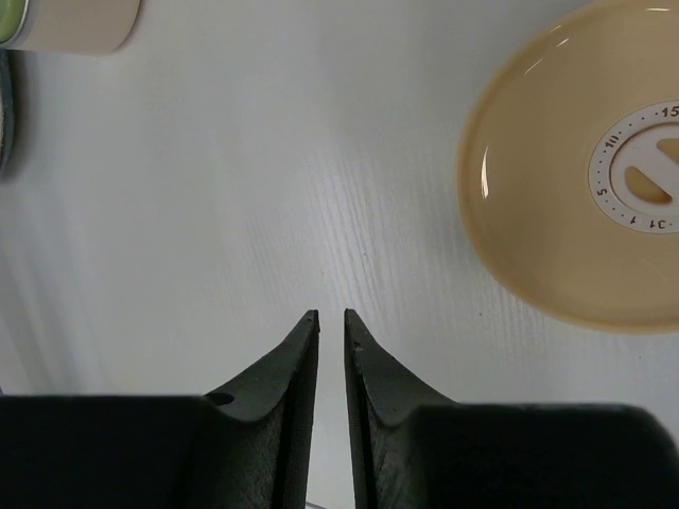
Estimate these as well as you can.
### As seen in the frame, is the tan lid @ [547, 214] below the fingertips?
No.

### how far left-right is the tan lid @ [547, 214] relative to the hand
Right by 8.4 centimeters.

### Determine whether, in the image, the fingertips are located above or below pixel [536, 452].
Above.

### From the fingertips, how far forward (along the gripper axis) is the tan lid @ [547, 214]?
3.4 centimeters.

